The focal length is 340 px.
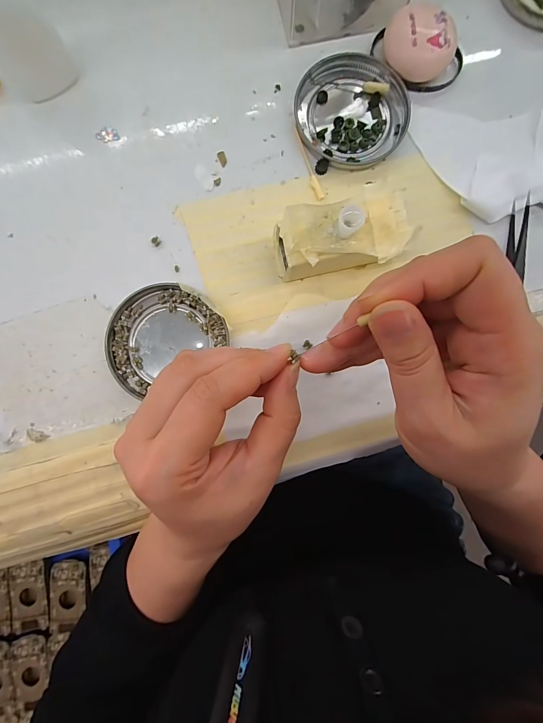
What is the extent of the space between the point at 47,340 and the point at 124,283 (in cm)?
6.6

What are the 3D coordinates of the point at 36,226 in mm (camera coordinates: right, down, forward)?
(-165, -95, 236)

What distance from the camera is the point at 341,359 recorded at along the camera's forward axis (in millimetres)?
157

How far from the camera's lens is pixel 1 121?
23.7cm

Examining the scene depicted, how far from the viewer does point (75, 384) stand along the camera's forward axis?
0.756ft

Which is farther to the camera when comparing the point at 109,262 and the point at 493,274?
the point at 109,262

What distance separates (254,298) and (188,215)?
0.07m

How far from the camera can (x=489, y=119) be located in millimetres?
246

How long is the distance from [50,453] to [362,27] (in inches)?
14.76

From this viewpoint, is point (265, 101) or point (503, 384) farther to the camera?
point (265, 101)

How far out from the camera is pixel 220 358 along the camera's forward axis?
0.493 feet

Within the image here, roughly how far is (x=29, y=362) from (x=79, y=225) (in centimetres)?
10.1

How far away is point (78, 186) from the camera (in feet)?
0.78

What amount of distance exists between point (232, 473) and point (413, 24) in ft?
1.00

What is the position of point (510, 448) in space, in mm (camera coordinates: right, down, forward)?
(97, 36, 137)

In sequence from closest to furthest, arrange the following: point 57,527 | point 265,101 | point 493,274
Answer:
point 493,274 → point 57,527 → point 265,101

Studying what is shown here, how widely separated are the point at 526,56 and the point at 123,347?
362 millimetres

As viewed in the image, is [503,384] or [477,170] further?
[477,170]

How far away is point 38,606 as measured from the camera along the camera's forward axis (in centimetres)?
48.5

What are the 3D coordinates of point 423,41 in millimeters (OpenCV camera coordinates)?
(101, -212, 222)

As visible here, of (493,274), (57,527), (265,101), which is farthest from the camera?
(265,101)

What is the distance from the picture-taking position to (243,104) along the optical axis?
242mm

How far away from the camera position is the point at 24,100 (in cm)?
24.0
